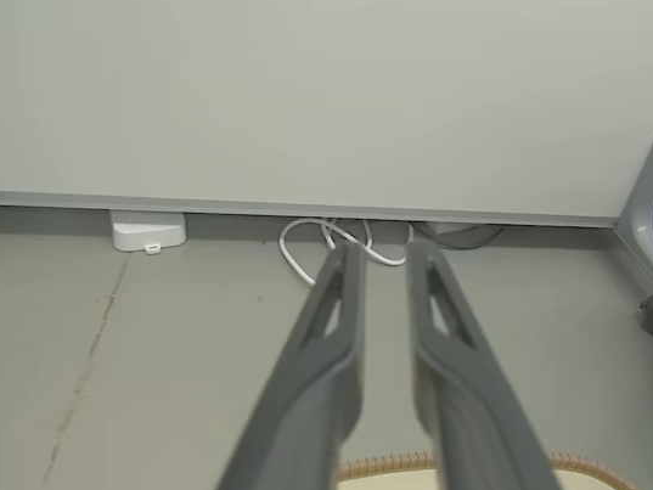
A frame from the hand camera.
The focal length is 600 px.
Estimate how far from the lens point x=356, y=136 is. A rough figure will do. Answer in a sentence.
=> The camera is separated from point x=356, y=136 by 0.76m.
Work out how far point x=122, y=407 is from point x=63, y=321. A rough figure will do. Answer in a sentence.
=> The real-world distance between point x=122, y=407 and point x=63, y=321 is approximately 0.15m.
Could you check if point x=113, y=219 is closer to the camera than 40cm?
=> no
